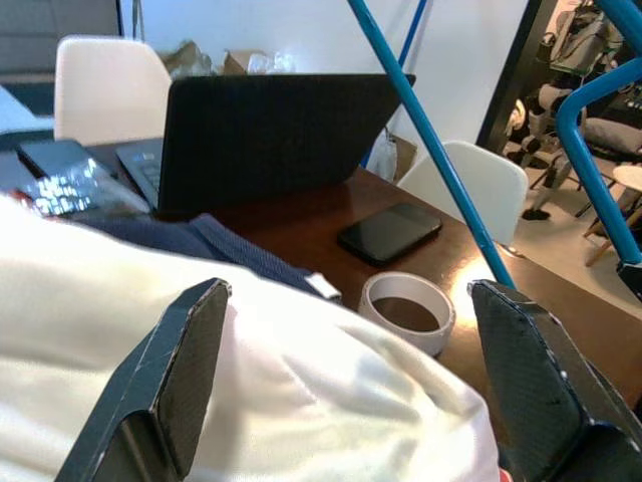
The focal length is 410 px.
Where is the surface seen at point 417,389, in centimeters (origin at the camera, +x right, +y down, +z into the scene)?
(2.9, 4.4, 12.1)

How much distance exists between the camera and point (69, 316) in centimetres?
9.9

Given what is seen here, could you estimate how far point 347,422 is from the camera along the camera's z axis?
0.109 metres

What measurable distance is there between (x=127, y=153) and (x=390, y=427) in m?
0.568

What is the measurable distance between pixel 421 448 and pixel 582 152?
0.119 meters

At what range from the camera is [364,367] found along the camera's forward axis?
0.115 meters

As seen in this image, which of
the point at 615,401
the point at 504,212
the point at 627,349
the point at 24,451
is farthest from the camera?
the point at 504,212

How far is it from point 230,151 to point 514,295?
364 mm

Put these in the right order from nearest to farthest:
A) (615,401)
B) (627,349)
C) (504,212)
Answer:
1. (615,401)
2. (627,349)
3. (504,212)

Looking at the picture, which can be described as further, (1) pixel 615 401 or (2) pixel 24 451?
(2) pixel 24 451

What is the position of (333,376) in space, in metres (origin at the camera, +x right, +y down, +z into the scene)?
(0.003, 0.038, 0.114)

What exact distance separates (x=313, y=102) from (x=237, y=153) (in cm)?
9.5

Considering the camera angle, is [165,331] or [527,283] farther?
[527,283]

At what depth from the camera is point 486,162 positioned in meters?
0.747

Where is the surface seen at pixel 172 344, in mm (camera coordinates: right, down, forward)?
(-28, 20, 77)

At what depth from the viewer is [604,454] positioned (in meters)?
0.065

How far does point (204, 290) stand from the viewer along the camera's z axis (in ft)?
0.317

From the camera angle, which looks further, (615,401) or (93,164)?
(93,164)

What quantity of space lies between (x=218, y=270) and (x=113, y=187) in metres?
0.407

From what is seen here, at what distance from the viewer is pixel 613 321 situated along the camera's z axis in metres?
0.442

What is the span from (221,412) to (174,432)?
37 mm

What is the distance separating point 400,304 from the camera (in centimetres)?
39.8

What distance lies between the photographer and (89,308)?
10.0 cm
